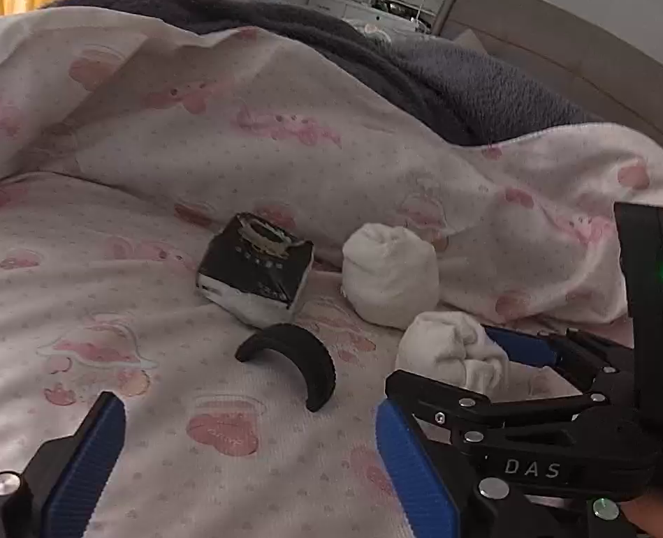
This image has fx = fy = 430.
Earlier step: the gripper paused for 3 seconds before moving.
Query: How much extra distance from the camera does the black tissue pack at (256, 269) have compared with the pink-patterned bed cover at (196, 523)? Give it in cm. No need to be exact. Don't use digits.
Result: eleven centimetres
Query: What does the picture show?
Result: A gripper with blue pads is over a pink-patterned bed cover holding a black and white pack, a curved black item and two white cloth bundles.
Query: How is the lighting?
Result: Dim and slightly soft
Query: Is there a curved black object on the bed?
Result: Yes, a curved black object is lying on the bed.
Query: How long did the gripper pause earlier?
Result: The gripper paused for 3 seconds.
